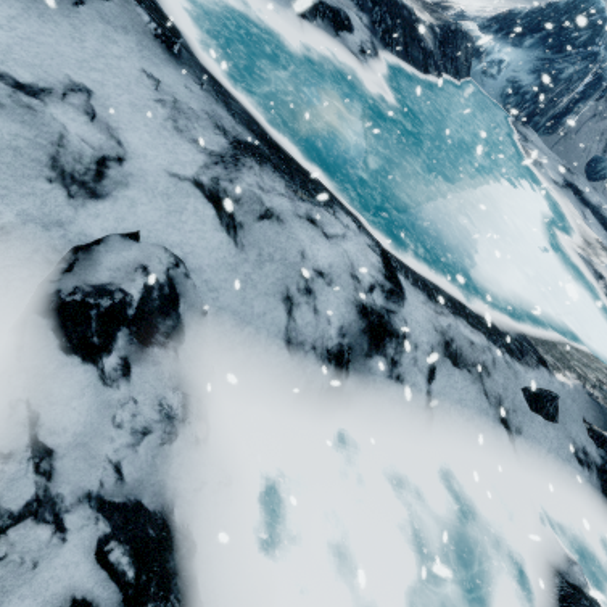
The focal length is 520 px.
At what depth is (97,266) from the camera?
11.8 feet

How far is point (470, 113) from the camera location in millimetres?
19135

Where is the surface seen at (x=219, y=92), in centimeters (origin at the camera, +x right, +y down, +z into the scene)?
(-103, -258, 591)

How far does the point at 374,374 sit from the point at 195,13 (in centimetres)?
591

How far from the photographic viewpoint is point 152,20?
5305mm

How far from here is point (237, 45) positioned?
25.8ft

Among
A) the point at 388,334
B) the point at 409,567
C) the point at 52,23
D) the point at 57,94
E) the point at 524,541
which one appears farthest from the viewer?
the point at 524,541

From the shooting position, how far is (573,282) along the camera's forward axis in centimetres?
1457

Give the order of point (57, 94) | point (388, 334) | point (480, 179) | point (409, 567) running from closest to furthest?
point (57, 94)
point (409, 567)
point (388, 334)
point (480, 179)

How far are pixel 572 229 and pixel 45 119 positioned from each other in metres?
18.3

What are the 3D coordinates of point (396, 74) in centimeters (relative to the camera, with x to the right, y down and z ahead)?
(262, -649, 1393)

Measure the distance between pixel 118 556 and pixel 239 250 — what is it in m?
2.54

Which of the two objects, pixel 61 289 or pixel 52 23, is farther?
pixel 52 23

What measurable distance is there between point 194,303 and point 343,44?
372 inches

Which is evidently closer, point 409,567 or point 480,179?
point 409,567

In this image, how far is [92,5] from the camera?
180 inches

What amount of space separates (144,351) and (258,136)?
3364 mm

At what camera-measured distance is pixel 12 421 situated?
9.54 ft

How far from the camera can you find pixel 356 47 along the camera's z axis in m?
11.7

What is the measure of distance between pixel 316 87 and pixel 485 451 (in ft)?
21.9

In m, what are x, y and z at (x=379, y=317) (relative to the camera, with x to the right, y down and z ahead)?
(0.79, 0.11, 5.65)

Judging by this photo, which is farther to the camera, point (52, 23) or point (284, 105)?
point (284, 105)

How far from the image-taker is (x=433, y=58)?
16.6m
